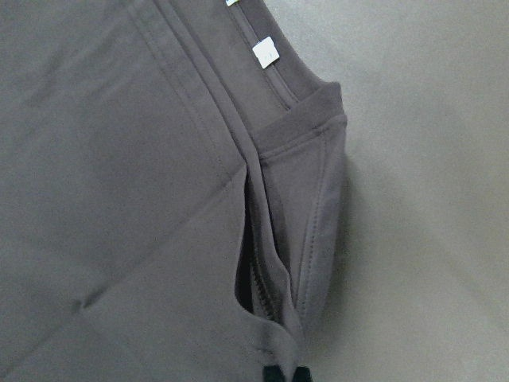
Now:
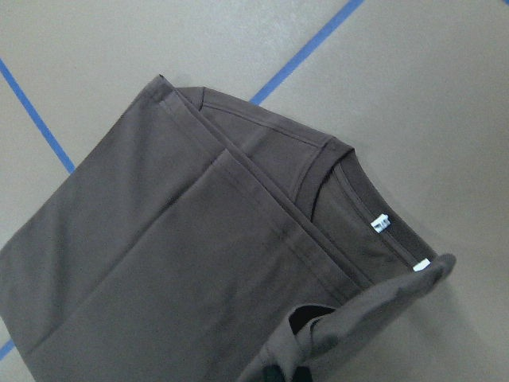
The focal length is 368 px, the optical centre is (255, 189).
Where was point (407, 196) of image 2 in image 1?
[369, 41]
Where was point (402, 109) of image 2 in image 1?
out of view
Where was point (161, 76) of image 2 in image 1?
out of view
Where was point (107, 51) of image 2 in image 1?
out of view
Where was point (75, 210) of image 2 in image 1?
out of view
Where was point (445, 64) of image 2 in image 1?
out of view
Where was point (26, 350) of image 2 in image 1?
out of view
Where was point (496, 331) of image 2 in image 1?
[453, 216]
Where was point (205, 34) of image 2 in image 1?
out of view
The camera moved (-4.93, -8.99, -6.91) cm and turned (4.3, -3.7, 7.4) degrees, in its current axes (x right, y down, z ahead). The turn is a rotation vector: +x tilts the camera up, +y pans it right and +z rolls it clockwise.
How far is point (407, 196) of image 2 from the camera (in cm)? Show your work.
Same point in image 1: (369, 41)
Lens distortion: small
With the camera's turn undone = (369, 41) rotated by (-4.3, 3.7, -7.4) degrees = (374, 55)
Shift in y = 55 - 196 = -141 px
Pixels from centre = 55 - 189 = -134 px
Depth = (focal length · move down - pixels from centre · move ahead) / shift = (368 · (-8.99) - (-134) · (-6.91)) / (-141) = (-3308.32 - 925.94) / (-141) = -4234.26 / (-141) = 30.0 cm
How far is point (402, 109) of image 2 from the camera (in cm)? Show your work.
Same point in image 1: out of view, so can't triangulate
Depth by eye ≈ 30.8 cm
